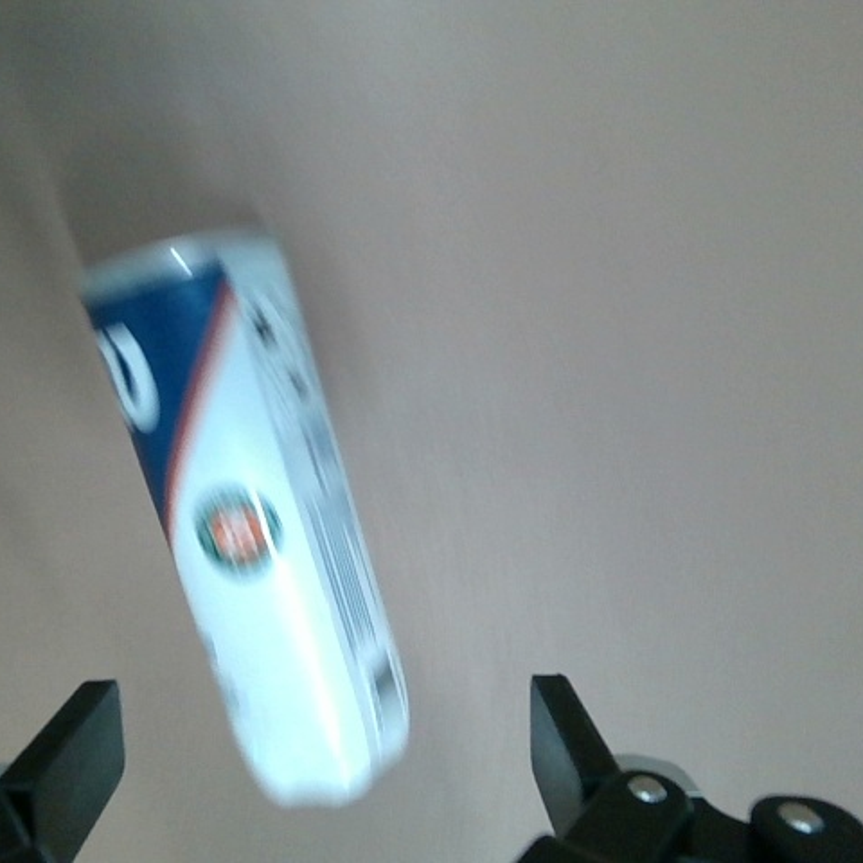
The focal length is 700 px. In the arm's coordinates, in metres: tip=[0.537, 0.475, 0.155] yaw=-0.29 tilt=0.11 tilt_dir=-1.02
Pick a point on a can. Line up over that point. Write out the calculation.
Can: pixel (259, 558)
Spot straight below the gripper: (321, 588)
Error right in the picture ≈ -0.019 m
Error up in the picture ≈ 0.012 m
Picture right, in the arm's axes = (cos(yaw), sin(yaw)) = (cos(-0.29), sin(-0.29)) = (0.958, -0.286)
Picture up, in the arm's axes = (-sin(yaw), cos(yaw)) = (0.286, 0.958)
Move = error right * picture right + error up * picture up = -0.019 * (0.958, -0.286) + 0.012 * (0.286, 0.958) = (-0.015, 0.017) m
Target = tip + move = (0.537, 0.475) + (-0.015, 0.017) = (0.522, 0.492) m
Length of the move = sqrt((-0.015)^2 + 0.017^2) = 0.023 m
Lined up to begin with (within 0.02 m)? 0.023 >= 0.02, so no
